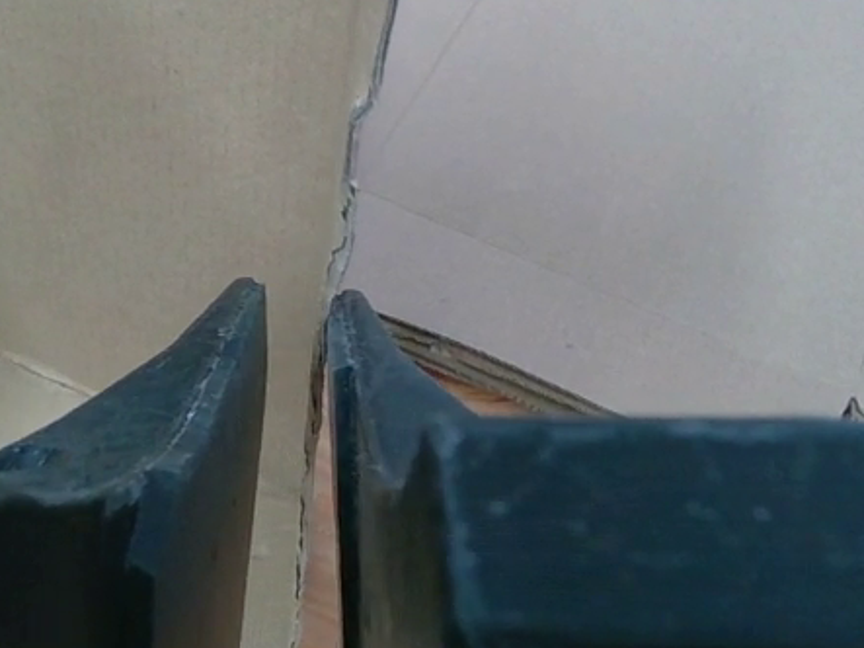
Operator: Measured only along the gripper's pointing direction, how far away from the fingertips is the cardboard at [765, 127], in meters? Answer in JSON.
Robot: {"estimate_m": 0.156}
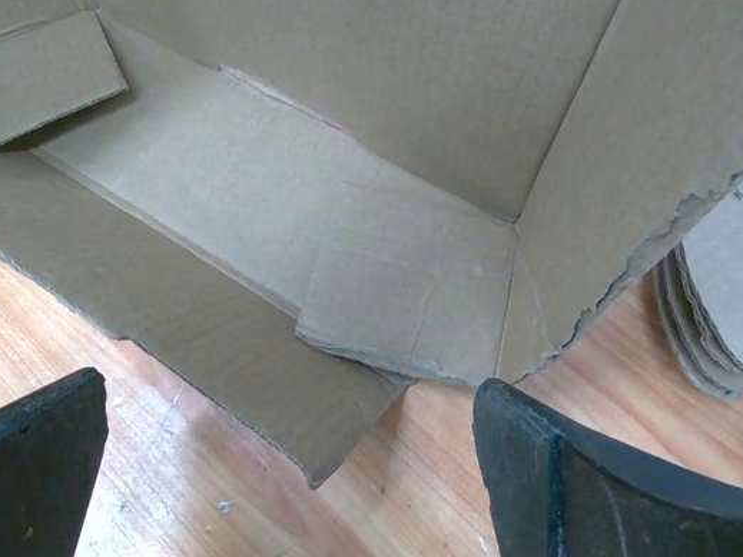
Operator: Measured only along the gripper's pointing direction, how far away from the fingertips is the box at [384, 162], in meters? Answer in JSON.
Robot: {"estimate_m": 0.093}
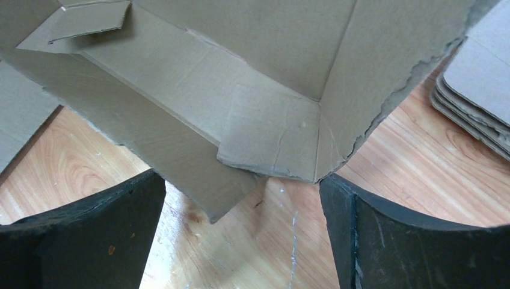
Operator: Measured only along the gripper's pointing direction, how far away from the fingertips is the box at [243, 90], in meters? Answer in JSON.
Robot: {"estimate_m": 0.060}
